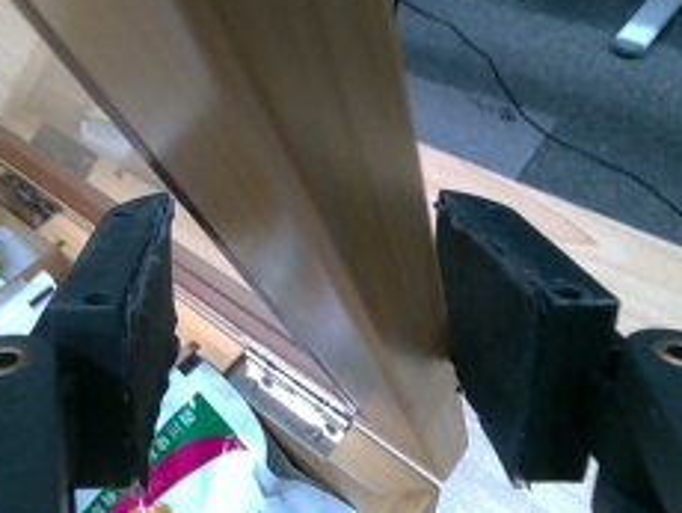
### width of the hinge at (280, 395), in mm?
13 mm

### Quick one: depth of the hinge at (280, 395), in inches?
7.3 in

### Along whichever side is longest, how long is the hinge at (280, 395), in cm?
3.6 cm

